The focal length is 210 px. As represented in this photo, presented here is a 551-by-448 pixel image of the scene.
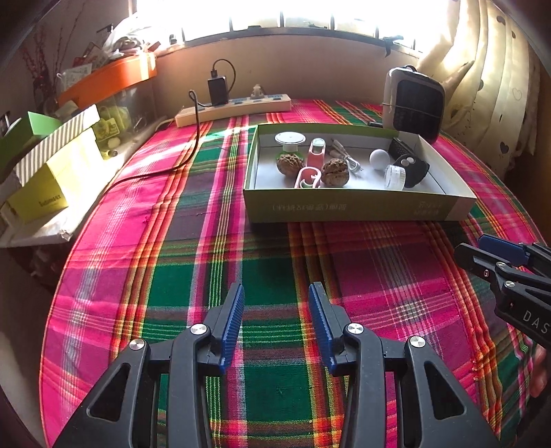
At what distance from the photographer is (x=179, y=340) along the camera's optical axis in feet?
0.22

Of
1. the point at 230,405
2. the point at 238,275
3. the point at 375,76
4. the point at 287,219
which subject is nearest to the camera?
the point at 230,405

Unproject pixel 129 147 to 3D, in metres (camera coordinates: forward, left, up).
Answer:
(0.361, 0.324, 0.192)

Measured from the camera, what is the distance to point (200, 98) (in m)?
0.49

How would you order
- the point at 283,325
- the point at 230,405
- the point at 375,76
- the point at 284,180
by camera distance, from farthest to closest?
the point at 375,76 → the point at 284,180 → the point at 283,325 → the point at 230,405

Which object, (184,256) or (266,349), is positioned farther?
(184,256)

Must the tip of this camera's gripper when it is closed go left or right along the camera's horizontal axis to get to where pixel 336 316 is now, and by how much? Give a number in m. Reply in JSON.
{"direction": "right", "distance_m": 0.027}

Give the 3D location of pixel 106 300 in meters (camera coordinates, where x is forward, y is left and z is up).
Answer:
(0.134, 0.147, -0.057)

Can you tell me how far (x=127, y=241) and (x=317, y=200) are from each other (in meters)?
0.19

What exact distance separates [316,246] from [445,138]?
0.49m

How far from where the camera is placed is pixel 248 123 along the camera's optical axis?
356mm

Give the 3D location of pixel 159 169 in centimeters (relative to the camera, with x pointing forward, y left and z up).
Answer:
(26.1, 16.6, 9.3)

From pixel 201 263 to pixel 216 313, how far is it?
0.251 ft

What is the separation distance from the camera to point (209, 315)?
8.8 cm

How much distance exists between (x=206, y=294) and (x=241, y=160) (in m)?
0.18

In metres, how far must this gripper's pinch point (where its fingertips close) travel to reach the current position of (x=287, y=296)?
0.01

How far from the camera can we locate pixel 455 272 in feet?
0.45

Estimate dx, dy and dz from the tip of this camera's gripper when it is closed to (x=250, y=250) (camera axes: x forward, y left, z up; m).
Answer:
(0.034, 0.020, 0.023)

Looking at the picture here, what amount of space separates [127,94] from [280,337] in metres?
0.57

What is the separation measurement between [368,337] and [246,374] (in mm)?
76

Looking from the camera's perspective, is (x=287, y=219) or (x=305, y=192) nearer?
(x=305, y=192)

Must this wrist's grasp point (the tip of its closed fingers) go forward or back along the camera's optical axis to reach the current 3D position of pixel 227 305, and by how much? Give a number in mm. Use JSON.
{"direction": "back", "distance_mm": 36}

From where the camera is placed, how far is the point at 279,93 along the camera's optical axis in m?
0.50

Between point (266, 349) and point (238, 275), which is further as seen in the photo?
point (238, 275)

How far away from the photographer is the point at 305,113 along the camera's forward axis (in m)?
0.39

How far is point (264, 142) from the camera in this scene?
26.6 cm

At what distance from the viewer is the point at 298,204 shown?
0.534 ft
